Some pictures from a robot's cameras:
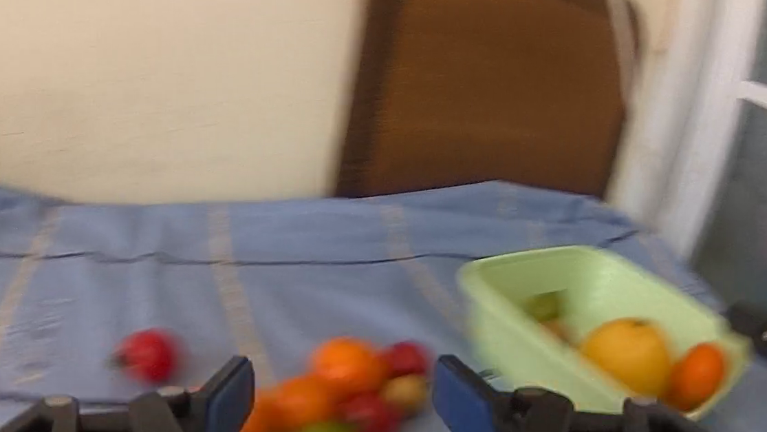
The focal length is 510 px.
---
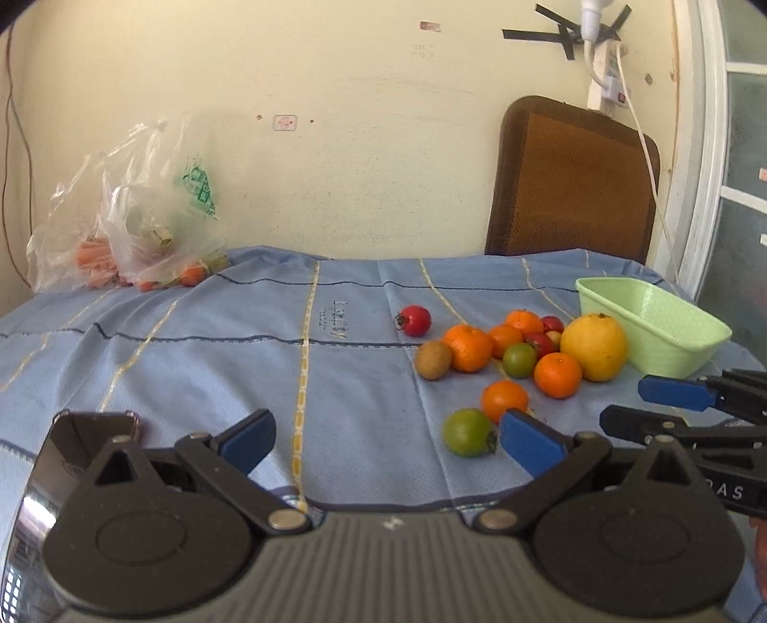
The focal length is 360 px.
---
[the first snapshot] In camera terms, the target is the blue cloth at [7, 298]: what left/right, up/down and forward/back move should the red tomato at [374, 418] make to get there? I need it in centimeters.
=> 23.7 cm left, then 4.7 cm up, then 5.1 cm forward
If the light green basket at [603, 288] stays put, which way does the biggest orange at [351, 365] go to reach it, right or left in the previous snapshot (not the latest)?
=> Right
